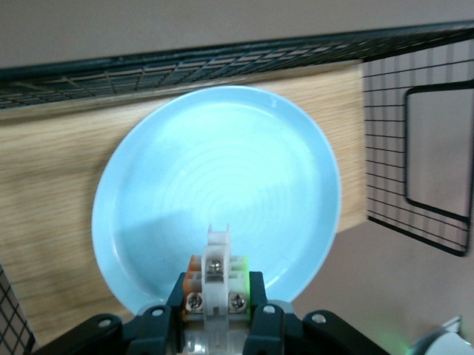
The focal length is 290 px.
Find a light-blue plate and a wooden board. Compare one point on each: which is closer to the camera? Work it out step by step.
Light-blue plate: at (234, 155), depth ≈ 21.8 cm
Wooden board: at (58, 146), depth ≈ 17.6 cm
Depths: 17.6 < 21.8
Closer to the camera: wooden board
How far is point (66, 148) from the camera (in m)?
0.177
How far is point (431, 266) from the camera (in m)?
0.622
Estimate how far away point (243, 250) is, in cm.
23.9
